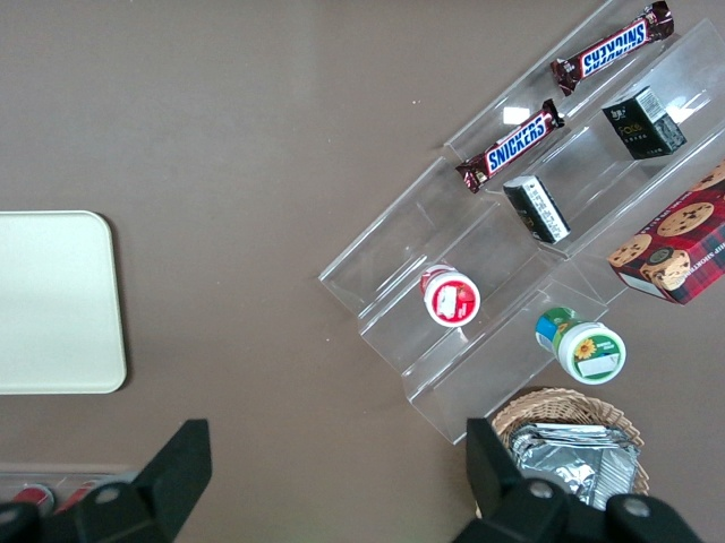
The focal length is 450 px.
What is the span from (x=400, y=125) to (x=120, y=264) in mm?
412

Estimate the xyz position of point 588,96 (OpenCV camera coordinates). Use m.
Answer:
(0.261, -0.205, 0.539)

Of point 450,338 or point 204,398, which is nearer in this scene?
point 450,338

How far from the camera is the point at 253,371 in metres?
0.623

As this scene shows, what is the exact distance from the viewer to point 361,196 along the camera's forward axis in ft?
1.920

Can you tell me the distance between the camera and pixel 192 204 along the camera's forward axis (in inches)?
23.15

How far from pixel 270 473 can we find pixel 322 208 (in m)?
0.385

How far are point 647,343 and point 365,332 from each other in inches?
15.22

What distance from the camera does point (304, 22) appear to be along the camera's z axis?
552 mm

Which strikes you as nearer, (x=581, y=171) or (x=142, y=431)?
(x=581, y=171)

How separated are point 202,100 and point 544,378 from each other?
23.11 inches

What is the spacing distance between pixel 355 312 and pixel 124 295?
312mm

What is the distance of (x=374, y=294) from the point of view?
0.604m

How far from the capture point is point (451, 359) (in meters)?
0.547

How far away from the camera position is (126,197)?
58.7cm

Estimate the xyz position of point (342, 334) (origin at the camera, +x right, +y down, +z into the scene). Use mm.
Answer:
(-37, 90, 614)

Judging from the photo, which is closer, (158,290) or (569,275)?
(569,275)

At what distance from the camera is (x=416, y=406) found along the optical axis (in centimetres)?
56.4

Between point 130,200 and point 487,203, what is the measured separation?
18.28 inches

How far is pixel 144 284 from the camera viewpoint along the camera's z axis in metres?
0.606

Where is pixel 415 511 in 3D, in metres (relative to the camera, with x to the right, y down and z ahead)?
(0.067, 0.356, 0.659)
